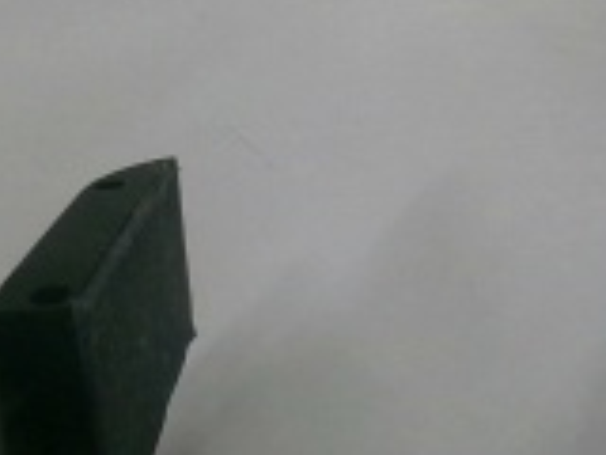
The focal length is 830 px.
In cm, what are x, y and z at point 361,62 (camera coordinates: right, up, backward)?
(1.2, 3.2, -16.3)

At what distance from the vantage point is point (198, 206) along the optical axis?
0.468 feet

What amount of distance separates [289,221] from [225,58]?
39mm

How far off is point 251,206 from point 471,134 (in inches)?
1.78

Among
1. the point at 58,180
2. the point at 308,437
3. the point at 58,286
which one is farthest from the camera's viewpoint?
the point at 58,180

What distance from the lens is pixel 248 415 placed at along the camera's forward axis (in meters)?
0.124

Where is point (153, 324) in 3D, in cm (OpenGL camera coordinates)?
(-1.7, -1.1, -9.3)

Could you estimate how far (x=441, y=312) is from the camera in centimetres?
13.5

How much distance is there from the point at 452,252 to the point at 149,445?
0.071 meters

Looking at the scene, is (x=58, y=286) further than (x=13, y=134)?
No

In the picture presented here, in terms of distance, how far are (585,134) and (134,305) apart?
10.6cm

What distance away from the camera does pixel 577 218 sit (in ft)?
0.485

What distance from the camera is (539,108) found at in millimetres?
161

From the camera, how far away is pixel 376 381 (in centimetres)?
12.8

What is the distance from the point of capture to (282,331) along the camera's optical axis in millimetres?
131

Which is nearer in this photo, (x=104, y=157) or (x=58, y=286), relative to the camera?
(x=58, y=286)

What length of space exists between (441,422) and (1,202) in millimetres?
80

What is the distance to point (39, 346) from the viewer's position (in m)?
0.075

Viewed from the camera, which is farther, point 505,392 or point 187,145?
point 187,145

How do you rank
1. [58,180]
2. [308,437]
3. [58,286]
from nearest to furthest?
[58,286], [308,437], [58,180]

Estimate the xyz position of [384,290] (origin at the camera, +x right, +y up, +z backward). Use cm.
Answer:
(1.4, -1.0, -13.7)

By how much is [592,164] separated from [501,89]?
0.024 m

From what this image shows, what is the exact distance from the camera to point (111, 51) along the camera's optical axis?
0.159 metres
